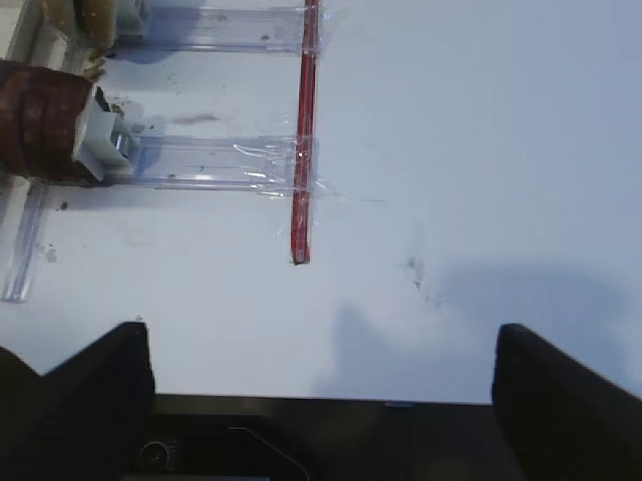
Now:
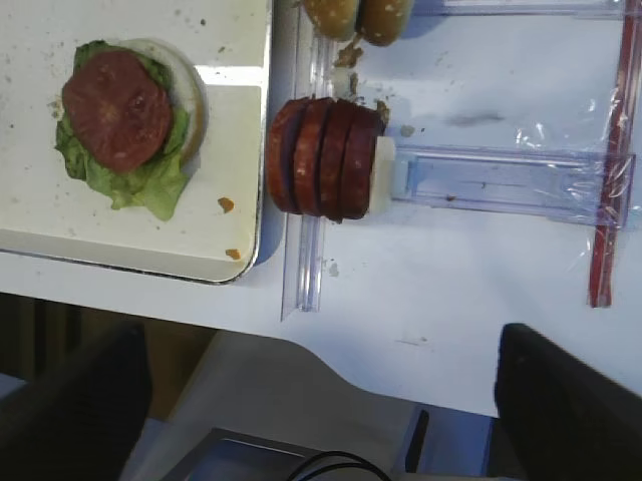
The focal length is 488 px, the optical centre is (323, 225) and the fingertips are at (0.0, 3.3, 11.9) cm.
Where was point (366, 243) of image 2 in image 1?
[90, 226]
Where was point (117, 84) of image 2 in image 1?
out of view
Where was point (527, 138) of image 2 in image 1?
[236, 133]
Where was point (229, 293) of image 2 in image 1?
out of view
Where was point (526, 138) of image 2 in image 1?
[236, 133]
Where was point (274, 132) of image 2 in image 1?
out of view
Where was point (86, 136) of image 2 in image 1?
out of view
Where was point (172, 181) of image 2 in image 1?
out of view
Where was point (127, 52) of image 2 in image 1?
out of view
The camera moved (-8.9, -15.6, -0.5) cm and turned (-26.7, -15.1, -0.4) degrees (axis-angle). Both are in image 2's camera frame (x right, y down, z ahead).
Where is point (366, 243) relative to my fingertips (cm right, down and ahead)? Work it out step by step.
In image 1: (90, 226)
Lens distortion: small
Without the rotation = (90, 226) rotated by (26.7, 15.1, 0.4) degrees = (219, -11)
Disparity in y = -11 - 243 = -254 px
Pixels from centre = -11 - 225 = -236 px
Depth = (focal length * move down - pixels from centre * move ahead) / disparity = (488 * (-15.6) - (-236) * (-0.5)) / (-254) = (-7612.8 - 118) / (-254) = -7730.8 / (-254) = 30.4 cm
Right of the camera = (x - centre x) * depth / focal length = (366 - 323) * 30.4 / 488 = 2.7 cm
Down from the camera = (y - centre y) * depth / focal length = (243 - 225) * 30.4 / 488 = 1.1 cm
Offset = (right, down, depth) - fingertips = (2.7, 1.1, 30.4) - (0.0, 3.3, 11.9) = (2.7, -2.2, 18.5) cm
Between the fingers? no
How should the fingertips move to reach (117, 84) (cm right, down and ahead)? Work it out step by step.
In image 1: out of view, so can't triangulate
Depth ≈ 30.5 cm
Right of the camera ≈ -12.7 cm
Down from the camera ≈ -8.7 cm
Offset = (right, down, depth) - fingertips = (-12.7, -8.7, 30.5) - (0.0, 3.3, 11.9) = (-12.7, -12.0, 18.6) cm
Between the fingers? no
